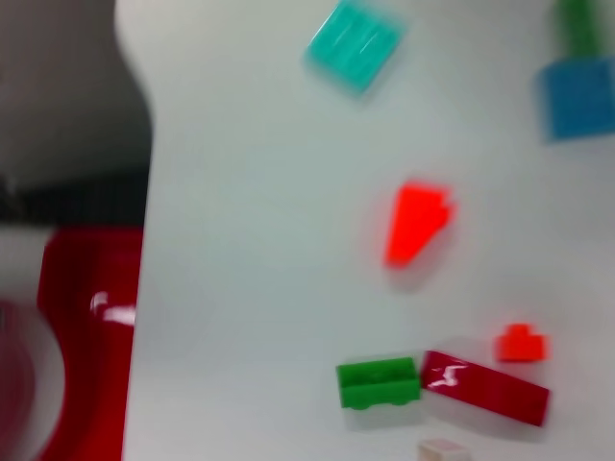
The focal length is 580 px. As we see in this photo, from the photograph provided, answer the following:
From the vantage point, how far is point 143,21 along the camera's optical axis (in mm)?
270

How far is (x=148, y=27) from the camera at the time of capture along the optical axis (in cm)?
26.9

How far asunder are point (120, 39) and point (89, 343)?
1.628 feet

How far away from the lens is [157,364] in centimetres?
24.1

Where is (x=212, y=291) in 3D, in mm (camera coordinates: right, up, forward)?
(-42, -24, 246)

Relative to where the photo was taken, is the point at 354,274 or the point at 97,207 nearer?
the point at 354,274

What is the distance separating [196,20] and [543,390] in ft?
0.711

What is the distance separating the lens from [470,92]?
259 millimetres

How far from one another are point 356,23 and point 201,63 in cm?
7.2

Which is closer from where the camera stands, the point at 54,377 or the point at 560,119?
the point at 560,119

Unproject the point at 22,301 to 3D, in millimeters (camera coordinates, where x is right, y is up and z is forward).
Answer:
(-320, -74, 648)

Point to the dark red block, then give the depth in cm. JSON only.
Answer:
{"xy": [486, 385], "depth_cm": 22.6}

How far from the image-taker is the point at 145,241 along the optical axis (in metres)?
0.251

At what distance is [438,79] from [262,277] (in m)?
0.117

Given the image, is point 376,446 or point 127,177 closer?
point 376,446

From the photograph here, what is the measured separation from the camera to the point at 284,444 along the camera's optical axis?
0.233 m

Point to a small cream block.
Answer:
(443,450)

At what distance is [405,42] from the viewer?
26.4 centimetres

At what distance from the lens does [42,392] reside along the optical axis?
61.1cm
